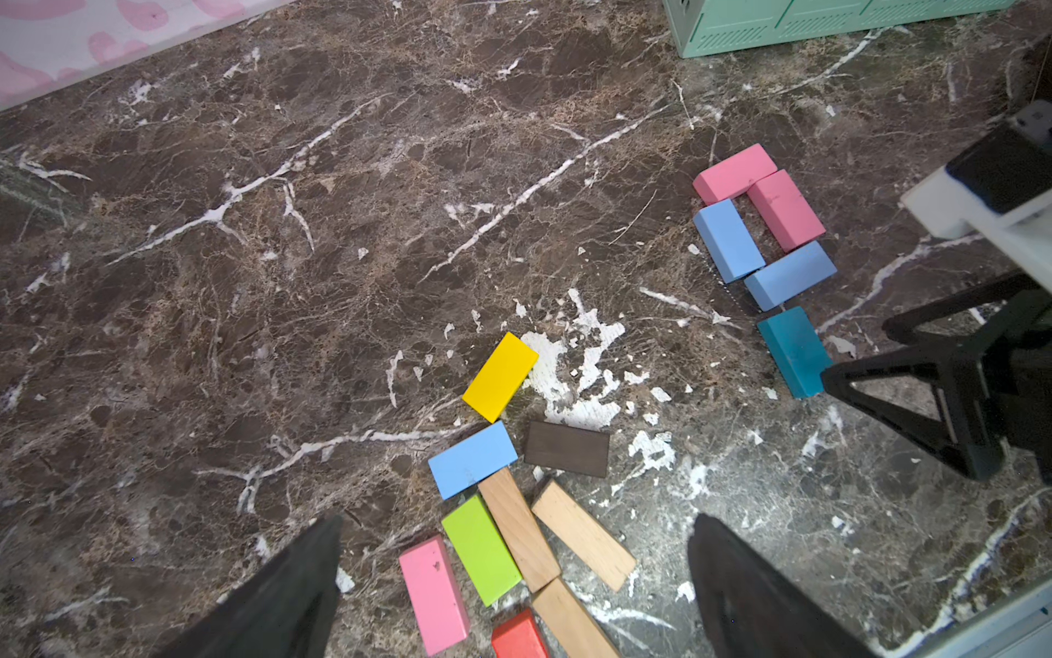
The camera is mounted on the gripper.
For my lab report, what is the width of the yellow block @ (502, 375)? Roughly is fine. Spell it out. thirty-one millimetres
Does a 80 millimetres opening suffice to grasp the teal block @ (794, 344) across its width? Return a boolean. true
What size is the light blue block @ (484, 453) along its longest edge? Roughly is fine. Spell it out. fifty-nine millimetres
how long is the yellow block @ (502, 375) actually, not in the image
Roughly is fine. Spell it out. fifty-nine millimetres
